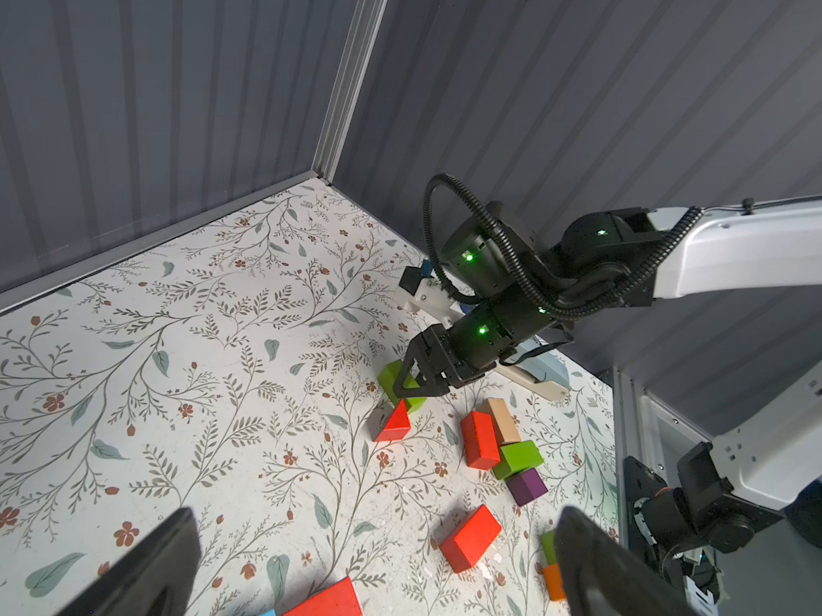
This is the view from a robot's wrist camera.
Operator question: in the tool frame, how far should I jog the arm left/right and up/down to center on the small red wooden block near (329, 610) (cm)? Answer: Left: 3.5 centimeters / down: 23.0 centimeters
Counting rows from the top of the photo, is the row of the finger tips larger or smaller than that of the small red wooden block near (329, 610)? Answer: Smaller
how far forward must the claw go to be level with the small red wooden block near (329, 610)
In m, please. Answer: 0.094 meters
